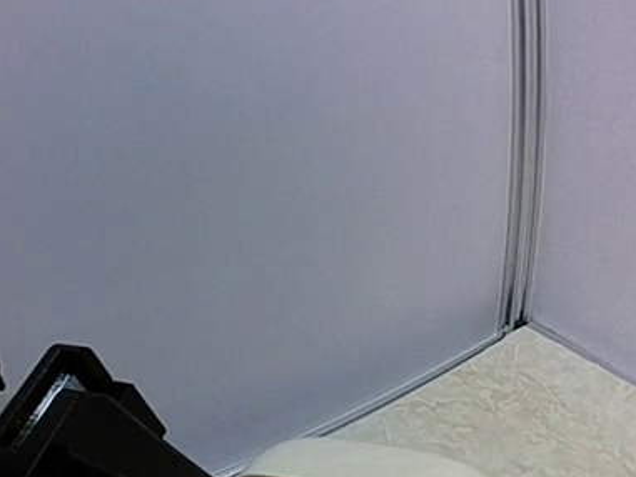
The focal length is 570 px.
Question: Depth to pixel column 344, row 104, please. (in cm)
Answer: 52.9 cm

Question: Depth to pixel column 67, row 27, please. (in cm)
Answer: 37.2 cm

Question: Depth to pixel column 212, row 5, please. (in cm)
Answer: 42.8 cm

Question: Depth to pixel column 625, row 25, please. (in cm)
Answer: 51.9 cm

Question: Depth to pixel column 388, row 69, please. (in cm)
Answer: 54.4 cm

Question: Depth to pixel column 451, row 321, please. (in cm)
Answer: 72.4 cm

